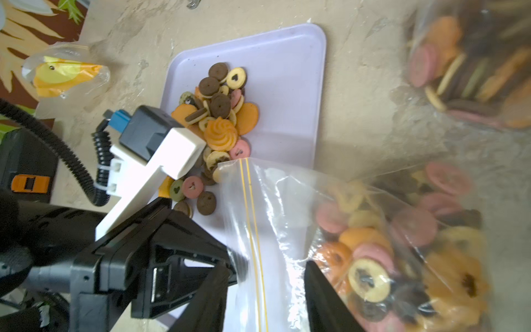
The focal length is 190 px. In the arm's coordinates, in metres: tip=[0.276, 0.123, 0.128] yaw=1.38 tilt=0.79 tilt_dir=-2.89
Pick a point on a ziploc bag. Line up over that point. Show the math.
Ziploc bag: at (428, 261)
Where the gripper would land: (308, 241)
Error right in the picture ≈ 0.088 m
Error up in the picture ≈ 0.000 m
Picture right, in the arm's axes = (cos(yaw), sin(yaw)) = (cos(1.38), sin(1.38)) = (0.190, 0.982)
Picture up, in the arm's axes = (-sin(yaw), cos(yaw)) = (-0.982, 0.190)
Move = error right × picture right + error up × picture up = 0.088 × (0.190, 0.982) + 0.000 × (-0.982, 0.190) = (0.017, 0.086) m
Goal = tip + move = (0.276, 0.123) + (0.017, 0.086) = (0.293, 0.209) m
Length of the move = √(0.017² + 0.086²) = 0.088 m
Lined up before moving (within 0.02 m)? 0.088 ≥ 0.02, so no
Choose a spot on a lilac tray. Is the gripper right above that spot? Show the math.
Lilac tray: at (281, 57)
Where the gripper would land: (308, 241)
Error right in the picture ≈ -0.024 m
Error up in the picture ≈ 0.218 m
Picture right, in the arm's axes = (cos(yaw), sin(yaw)) = (cos(1.38), sin(1.38)) = (0.190, 0.982)
Picture up, in the arm's axes = (-sin(yaw), cos(yaw)) = (-0.982, 0.190)
Move = error right × picture right + error up × picture up = -0.024 × (0.190, 0.982) + 0.218 × (-0.982, 0.190) = (-0.219, 0.018) m
Goal = tip + move = (0.276, 0.123) + (-0.219, 0.018) = (0.057, 0.141) m
Length of the move = √((-0.219)² + 0.018²) = 0.220 m
Lined up (within 0.02 m)? 0.220 ≥ 0.02, so no
